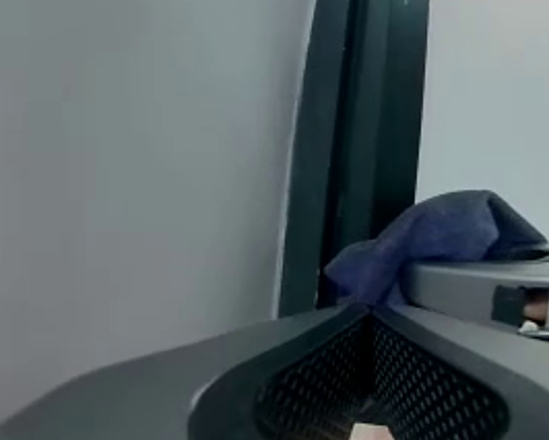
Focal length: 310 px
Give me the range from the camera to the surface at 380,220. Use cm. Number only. 22.9
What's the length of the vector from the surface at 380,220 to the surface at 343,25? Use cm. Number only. 15.7
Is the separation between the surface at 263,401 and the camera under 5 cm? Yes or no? No
